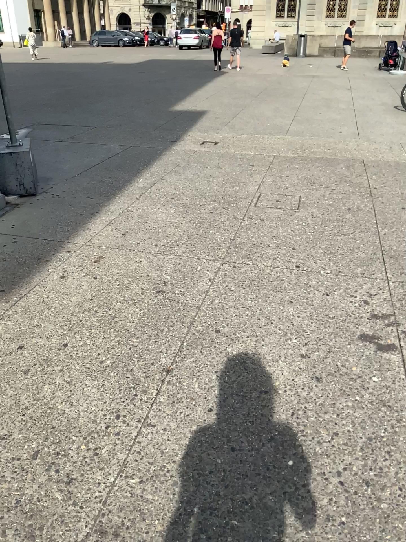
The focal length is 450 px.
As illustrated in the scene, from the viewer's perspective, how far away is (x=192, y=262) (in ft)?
10.6

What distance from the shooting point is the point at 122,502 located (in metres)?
1.61

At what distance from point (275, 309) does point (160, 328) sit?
69 cm

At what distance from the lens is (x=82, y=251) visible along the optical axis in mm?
3387

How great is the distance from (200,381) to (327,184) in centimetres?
318

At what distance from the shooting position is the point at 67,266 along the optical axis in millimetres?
3180

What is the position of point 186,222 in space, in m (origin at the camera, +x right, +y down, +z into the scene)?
(-0.14, -0.37, 3.87)

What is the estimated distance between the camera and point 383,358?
2.28 m

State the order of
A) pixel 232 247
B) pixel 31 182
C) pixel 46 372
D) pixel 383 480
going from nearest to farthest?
pixel 383 480, pixel 46 372, pixel 232 247, pixel 31 182

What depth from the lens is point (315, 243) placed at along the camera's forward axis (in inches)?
137

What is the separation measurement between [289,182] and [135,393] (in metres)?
3.31

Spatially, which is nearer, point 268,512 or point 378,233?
point 268,512

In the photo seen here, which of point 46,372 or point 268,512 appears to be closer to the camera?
point 268,512

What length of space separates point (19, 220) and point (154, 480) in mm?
2954

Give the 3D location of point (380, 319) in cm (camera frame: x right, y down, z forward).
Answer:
(102, 31, 257)

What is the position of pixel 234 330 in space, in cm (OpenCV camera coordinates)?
(18, 36, 251)

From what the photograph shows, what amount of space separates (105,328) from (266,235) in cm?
165

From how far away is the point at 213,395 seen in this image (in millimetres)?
2076

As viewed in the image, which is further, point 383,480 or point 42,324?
point 42,324

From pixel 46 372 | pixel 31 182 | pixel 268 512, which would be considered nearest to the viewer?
pixel 268 512

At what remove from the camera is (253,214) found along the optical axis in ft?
13.3

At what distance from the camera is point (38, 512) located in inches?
62.3

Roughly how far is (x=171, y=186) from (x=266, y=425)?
3217 mm
